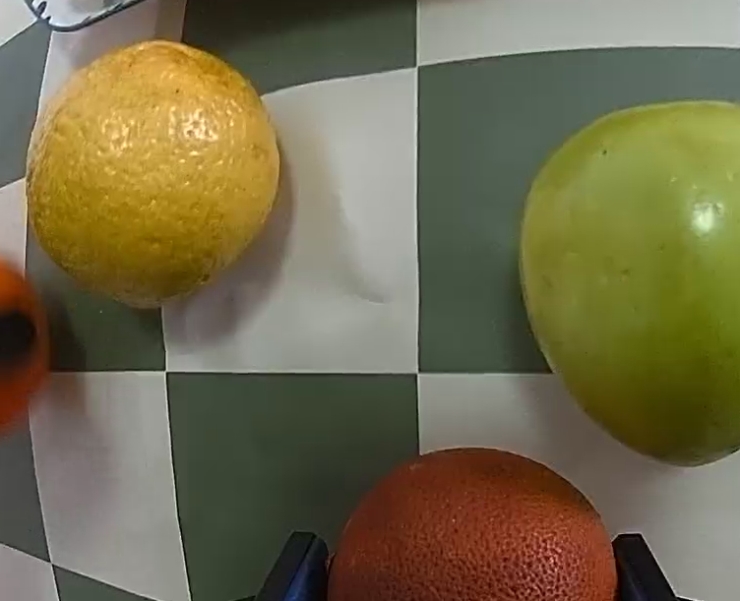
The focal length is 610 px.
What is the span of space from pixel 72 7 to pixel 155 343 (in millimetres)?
117

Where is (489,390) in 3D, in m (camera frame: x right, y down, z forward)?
(0.026, 0.020, 0.131)

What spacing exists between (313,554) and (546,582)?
1.75 inches

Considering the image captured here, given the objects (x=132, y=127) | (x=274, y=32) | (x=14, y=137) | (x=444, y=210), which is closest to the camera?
(x=132, y=127)

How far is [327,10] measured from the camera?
15.3 centimetres

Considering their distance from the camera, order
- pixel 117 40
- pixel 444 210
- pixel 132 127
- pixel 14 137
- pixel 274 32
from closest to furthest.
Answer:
pixel 132 127 < pixel 444 210 < pixel 274 32 < pixel 117 40 < pixel 14 137

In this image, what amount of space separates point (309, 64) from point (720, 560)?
158 mm

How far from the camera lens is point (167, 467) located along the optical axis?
170 millimetres

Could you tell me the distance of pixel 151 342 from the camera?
6.82 inches

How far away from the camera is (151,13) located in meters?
0.18

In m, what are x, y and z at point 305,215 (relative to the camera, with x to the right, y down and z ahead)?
(-0.016, -0.021, 0.152)

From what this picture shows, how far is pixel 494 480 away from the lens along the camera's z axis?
0.307 feet

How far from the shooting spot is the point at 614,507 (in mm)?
117

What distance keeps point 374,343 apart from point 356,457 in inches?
1.10

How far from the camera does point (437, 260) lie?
137mm

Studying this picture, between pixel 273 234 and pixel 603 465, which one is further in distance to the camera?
pixel 273 234

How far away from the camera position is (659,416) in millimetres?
79

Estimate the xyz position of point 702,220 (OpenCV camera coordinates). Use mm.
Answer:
(43, -12, 71)

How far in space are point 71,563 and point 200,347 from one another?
0.11m

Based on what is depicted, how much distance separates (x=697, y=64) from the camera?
0.11 meters

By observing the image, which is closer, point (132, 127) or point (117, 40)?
point (132, 127)

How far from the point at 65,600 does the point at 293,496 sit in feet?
0.42

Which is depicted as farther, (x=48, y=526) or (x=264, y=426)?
(x=48, y=526)
